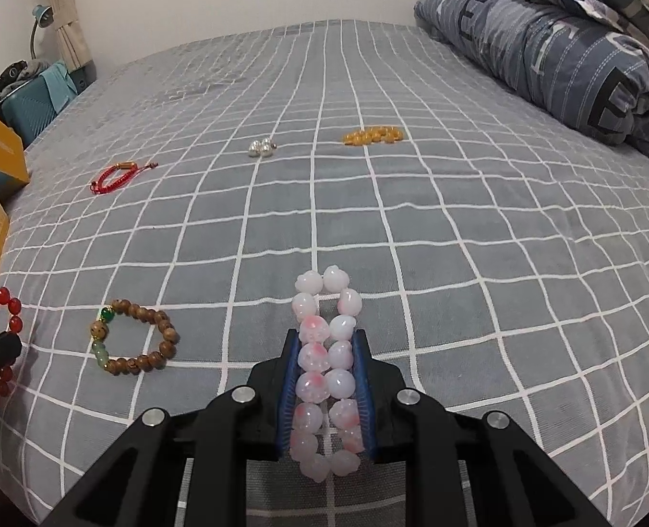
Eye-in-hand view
- From this vantage point, how far off is the surface at x=499, y=242?
- Around 181 millimetres.
- How far is the surface at x=560, y=149 from where the picture was taken?
- Around 268 millimetres.
- What is the distance between the camera and the surface at x=399, y=247?
- Around 183 millimetres.
- For this image, determine the depth of the surface at x=258, y=339.
- Around 144 millimetres.
- Say the depth of the surface at x=167, y=100.
- Around 510 millimetres.
- The surface at x=560, y=149 is how far from the surface at x=258, y=339?
- Around 403 millimetres.
